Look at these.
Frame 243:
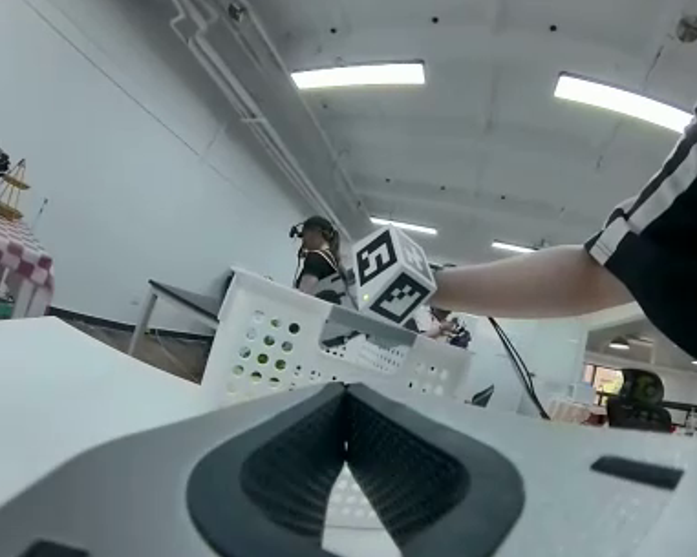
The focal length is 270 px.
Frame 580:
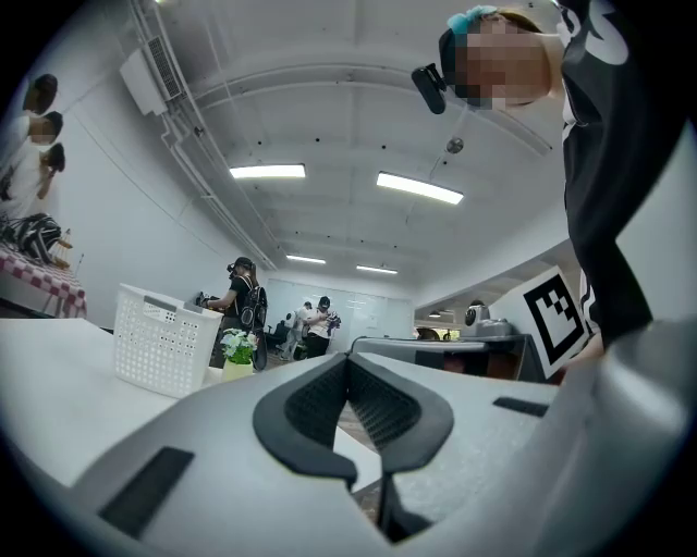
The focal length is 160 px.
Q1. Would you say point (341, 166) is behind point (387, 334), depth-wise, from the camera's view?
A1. no

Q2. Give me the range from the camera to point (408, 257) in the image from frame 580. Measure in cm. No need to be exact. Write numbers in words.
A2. five hundred twenty-two centimetres

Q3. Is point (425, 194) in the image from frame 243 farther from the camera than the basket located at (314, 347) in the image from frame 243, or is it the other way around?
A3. point (425, 194) in the image from frame 243

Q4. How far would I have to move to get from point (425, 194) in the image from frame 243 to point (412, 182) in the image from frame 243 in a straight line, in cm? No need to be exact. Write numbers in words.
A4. forty centimetres

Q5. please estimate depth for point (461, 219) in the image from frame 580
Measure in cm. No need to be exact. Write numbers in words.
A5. three hundred twenty-six centimetres

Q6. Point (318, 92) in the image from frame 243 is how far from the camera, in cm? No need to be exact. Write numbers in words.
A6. three hundred seventeen centimetres

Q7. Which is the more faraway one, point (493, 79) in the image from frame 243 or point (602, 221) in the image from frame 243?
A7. point (602, 221) in the image from frame 243

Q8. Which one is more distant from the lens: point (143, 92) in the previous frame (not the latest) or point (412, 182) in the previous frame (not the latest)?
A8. point (412, 182) in the previous frame (not the latest)

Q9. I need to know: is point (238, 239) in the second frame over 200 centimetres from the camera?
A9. yes

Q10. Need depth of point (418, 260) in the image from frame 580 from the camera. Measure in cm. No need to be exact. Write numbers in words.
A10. five hundred thirty-two centimetres

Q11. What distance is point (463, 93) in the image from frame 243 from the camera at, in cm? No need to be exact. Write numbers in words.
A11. two hundred fifty-four centimetres

